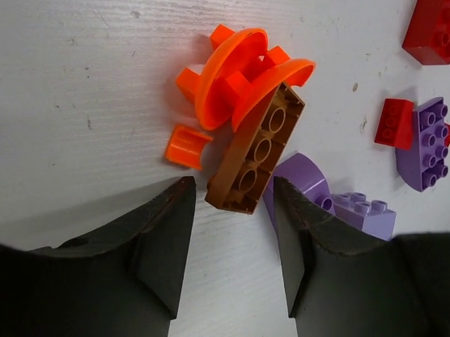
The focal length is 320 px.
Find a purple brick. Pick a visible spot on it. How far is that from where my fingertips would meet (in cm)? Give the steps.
Where the fingertips would meet: at (231, 182), depth ≈ 14.9 cm
Purple brick: at (421, 164), depth ≈ 22.2 cm
Forward = object depth − fingertip depth = 22.2 − 14.9 = 7.3 cm
Right of the fingertips ≈ 13.1 cm
Down from the fingertips ≈ -0.5 cm
Straight-line distance = √(forward² + right² + down²) = √(7.3² + 13.1² + (-0.5)²) = 15.0 cm
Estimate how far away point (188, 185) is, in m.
0.135
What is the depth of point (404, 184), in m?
0.249
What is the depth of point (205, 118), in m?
0.130
